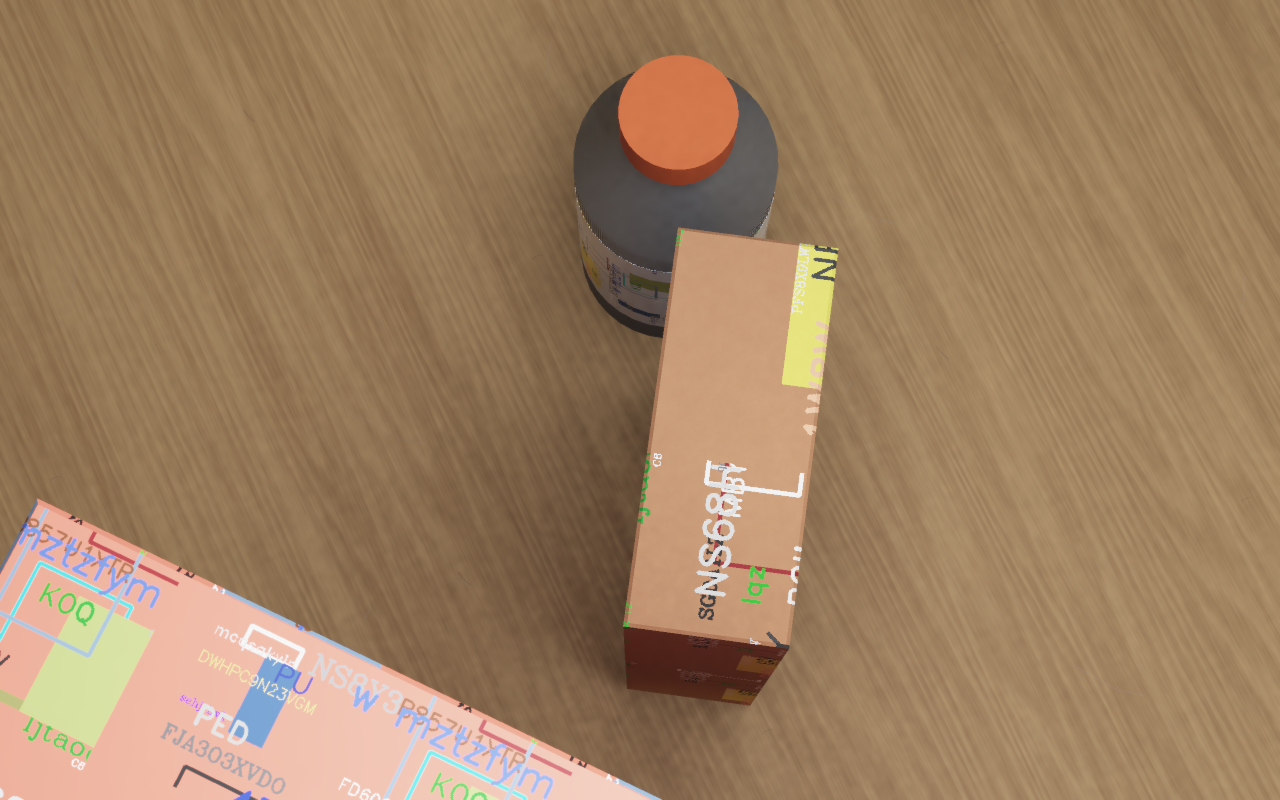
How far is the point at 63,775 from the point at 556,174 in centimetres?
37.8

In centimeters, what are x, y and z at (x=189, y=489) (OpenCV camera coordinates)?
(-13.5, 2.7, 67.6)

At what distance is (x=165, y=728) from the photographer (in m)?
0.347

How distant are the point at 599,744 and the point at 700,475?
0.185 metres

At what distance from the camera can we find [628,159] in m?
0.575

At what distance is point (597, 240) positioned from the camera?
615 millimetres

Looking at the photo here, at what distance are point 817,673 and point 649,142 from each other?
0.605ft

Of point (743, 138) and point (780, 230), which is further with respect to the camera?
point (780, 230)

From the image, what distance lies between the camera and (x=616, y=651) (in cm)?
66.6

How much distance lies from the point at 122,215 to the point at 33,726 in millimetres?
368

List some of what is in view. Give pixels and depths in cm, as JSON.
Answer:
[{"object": "bottle", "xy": [666, 179], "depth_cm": 57.0}]

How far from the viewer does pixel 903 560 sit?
2.205 ft

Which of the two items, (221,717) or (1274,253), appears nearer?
(221,717)

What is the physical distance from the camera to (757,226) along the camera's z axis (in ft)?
1.987

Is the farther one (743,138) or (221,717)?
(743,138)

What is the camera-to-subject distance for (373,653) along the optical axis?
0.666m

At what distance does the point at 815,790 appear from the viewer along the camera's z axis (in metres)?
0.658

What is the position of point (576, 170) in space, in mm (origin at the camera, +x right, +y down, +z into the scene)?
(-17, -61, 601)
